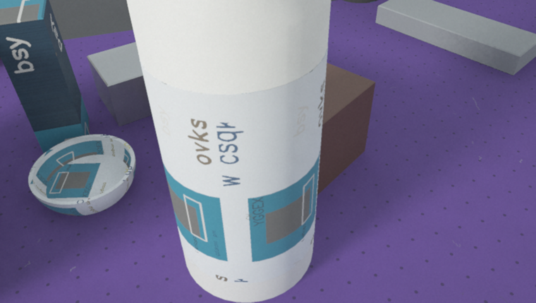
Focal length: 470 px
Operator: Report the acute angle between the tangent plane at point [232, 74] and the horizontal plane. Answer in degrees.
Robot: 90
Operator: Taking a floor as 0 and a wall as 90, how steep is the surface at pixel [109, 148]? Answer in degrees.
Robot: 70
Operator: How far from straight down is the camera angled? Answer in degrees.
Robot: 49
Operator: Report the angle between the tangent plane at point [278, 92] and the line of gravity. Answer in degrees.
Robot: 0
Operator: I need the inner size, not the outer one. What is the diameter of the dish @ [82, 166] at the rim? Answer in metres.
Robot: 0.051
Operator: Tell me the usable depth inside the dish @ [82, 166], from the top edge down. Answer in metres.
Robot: 0.011
